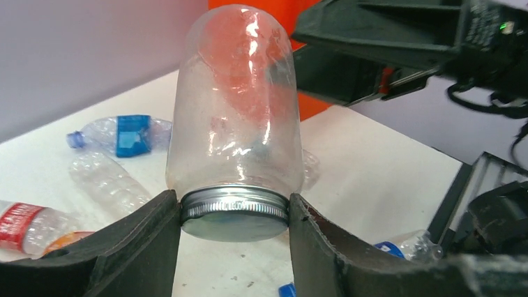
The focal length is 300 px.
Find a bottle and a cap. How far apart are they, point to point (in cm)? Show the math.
Bottle: pixel (18, 226), depth ≈ 40.7 cm
Cap: pixel (287, 294), depth ≈ 38.7 cm
Gap in the image plane ≈ 37.3 cm
Depth gap = 40.7 - 38.7 = 2.0 cm
Total distance = √(gap in the image plane² + depth gap²) = √(37.3² + 2.0²) = 37.4 cm
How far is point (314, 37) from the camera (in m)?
0.158
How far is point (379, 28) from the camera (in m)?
0.157
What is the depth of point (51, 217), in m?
0.430
